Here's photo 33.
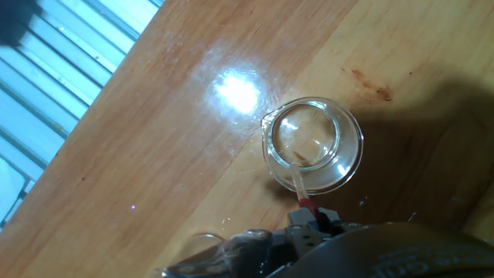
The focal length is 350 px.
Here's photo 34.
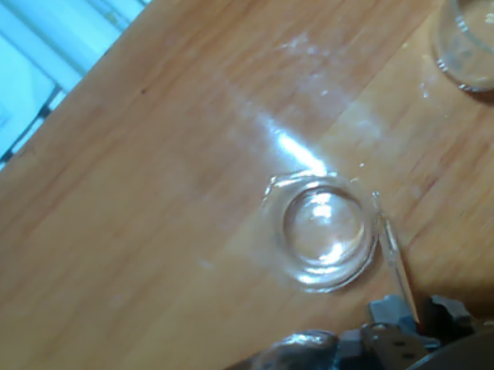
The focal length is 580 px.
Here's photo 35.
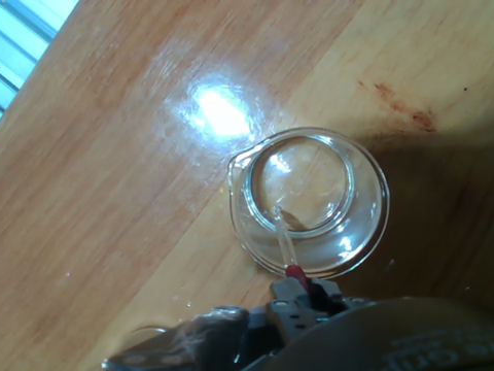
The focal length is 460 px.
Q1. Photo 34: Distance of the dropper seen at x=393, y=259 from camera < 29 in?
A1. yes

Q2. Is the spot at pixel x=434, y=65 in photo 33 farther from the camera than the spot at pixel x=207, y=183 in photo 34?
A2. no

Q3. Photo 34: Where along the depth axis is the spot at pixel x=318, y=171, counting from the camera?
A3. 16.6 in

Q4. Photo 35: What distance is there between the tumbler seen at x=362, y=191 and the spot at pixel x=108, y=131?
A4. 7.4 in

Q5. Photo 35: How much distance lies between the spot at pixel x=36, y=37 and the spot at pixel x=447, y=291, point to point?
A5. 13.9 in

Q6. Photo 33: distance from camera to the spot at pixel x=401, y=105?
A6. 14.7 in

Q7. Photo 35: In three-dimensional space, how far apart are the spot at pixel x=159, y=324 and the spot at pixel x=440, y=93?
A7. 10.4 in

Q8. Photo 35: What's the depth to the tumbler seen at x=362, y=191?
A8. 12.7 in

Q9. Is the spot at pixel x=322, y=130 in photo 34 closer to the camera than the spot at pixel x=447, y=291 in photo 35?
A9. no

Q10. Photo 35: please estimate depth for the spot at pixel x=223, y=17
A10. 13.1 in

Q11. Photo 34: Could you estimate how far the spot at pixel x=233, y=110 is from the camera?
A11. 17.1 in

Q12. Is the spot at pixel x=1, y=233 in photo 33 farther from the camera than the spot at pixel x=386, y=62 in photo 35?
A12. yes

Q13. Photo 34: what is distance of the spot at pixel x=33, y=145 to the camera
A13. 18.1 in

